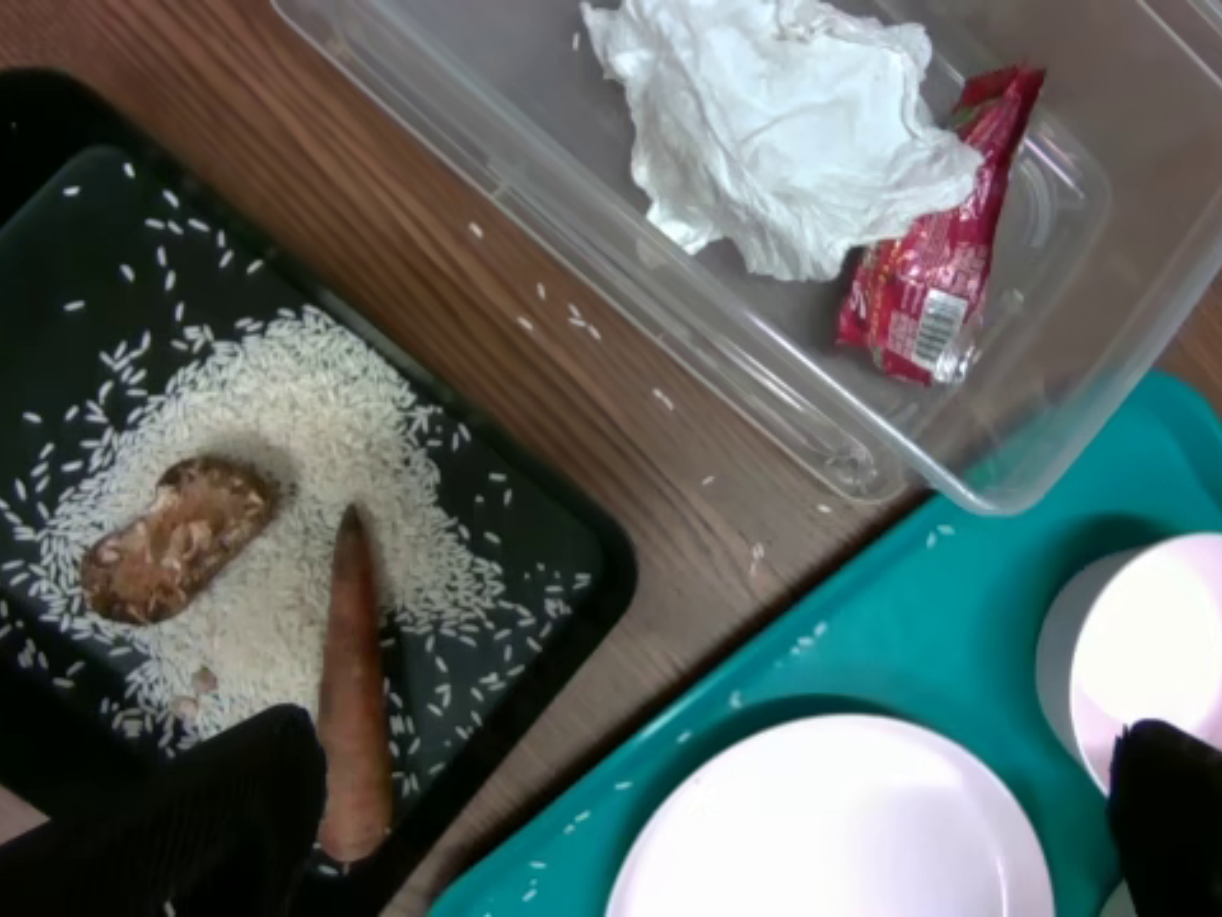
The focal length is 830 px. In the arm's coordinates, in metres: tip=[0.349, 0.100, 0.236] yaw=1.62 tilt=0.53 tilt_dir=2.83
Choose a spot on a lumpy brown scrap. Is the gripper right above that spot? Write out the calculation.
Lumpy brown scrap: at (154, 561)
Spot straight below the gripper: (597, 566)
Error right in the picture ≈ -0.152 m
Error up in the picture ≈ 0.005 m
Picture right, in the arm's axes = (cos(yaw), sin(yaw)) = (cos(1.62), sin(1.62)) = (-0.049, 0.999)
Picture up, in the arm's axes = (-sin(yaw), cos(yaw)) = (-0.999, -0.049)
Move = error right · picture right + error up · picture up = -0.152 · (-0.049, 0.999) + 0.005 · (-0.999, -0.049) = (0.002, -0.152) m
New position = tip + move = (0.349, 0.100) + (0.002, -0.152) = (0.351, -0.052) m
Distance to move = √(0.002² + (-0.152)²) = 0.152 m
Lined up (within 0.02 m)? 0.152 ≥ 0.02, so no
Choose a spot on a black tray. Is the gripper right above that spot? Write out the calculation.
Black tray: at (31, 138)
Spot straight below the gripper: (597, 566)
Error right in the picture ≈ -0.200 m
Error up in the picture ≈ 0.153 m
Picture right, in the arm's axes = (cos(yaw), sin(yaw)) = (cos(1.62), sin(1.62)) = (-0.049, 0.999)
Picture up, in the arm's axes = (-sin(yaw), cos(yaw)) = (-0.999, -0.049)
Move = error right · picture right + error up · picture up = -0.200 · (-0.049, 0.999) + 0.153 · (-0.999, -0.049) = (-0.143, -0.207) m
New position = tip + move = (0.349, 0.100) + (-0.143, -0.207) = (0.206, -0.107) m
Distance to move = √((-0.143)² + (-0.207)²) = 0.252 m
Lined up (within 0.02 m)? 0.252 ≥ 0.02, so no
